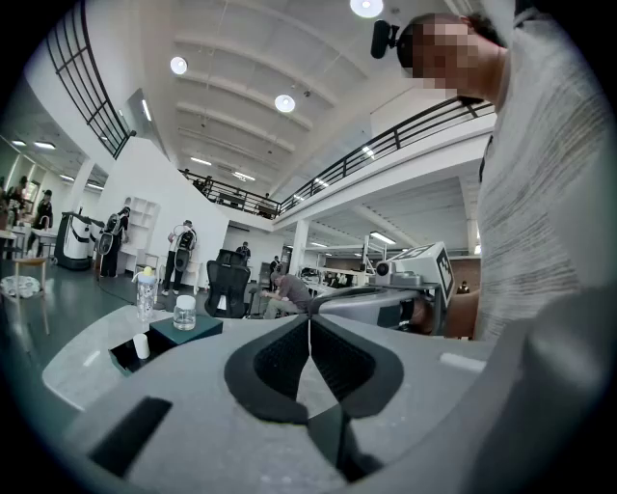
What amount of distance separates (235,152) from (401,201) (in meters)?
6.326

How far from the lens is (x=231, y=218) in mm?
4806

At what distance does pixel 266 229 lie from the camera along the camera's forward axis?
18.148ft

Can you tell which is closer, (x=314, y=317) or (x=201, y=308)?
(x=314, y=317)

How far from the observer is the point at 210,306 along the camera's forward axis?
141.1cm

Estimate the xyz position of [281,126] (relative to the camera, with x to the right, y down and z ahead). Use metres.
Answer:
(-0.925, -4.009, 4.166)

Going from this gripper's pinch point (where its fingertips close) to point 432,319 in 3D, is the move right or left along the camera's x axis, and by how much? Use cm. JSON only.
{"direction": "right", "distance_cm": 12.2}

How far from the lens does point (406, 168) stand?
1.557 meters

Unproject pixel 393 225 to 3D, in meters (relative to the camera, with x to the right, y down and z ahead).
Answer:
(2.313, -0.499, 3.626)

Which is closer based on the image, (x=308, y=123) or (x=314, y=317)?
(x=314, y=317)

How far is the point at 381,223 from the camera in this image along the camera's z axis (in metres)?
3.378

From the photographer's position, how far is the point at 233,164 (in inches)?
216.95

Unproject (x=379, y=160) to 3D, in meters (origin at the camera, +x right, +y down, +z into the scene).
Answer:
(1.057, -1.248, 1.890)

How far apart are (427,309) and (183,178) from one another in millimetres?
4659

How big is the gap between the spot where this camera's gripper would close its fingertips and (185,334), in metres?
0.498

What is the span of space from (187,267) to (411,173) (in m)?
4.465

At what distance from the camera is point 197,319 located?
439 millimetres

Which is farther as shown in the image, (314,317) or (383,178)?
(383,178)

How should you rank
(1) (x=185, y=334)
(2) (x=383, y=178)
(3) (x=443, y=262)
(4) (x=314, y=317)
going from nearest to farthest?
(4) (x=314, y=317)
(3) (x=443, y=262)
(1) (x=185, y=334)
(2) (x=383, y=178)

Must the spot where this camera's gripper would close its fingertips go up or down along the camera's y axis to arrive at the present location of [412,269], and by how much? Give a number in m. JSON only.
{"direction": "up", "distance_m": 0.022}

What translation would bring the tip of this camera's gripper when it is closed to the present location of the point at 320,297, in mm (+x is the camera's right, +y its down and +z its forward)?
(2, -7, 9)

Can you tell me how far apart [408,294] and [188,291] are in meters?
4.011

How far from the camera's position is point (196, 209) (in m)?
3.080

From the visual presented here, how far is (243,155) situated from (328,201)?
4.869 meters

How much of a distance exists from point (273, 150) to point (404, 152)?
5202mm

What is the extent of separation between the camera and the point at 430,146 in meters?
1.222

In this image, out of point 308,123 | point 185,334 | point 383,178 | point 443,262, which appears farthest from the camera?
point 308,123
